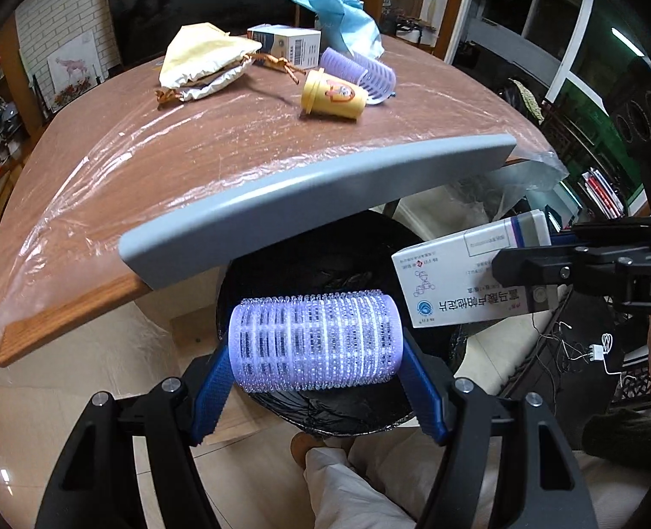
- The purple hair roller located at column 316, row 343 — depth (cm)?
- I'd estimate 9.3cm.
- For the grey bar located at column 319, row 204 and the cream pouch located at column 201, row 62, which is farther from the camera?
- Looks like the cream pouch.
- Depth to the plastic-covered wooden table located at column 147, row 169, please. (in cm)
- Estimated at 12.7cm.
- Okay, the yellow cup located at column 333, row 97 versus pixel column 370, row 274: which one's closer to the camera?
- The yellow cup located at column 333, row 97 is in front.
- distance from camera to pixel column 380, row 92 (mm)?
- About 181mm from the camera.
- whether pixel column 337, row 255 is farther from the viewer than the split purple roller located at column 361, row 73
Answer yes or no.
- Yes
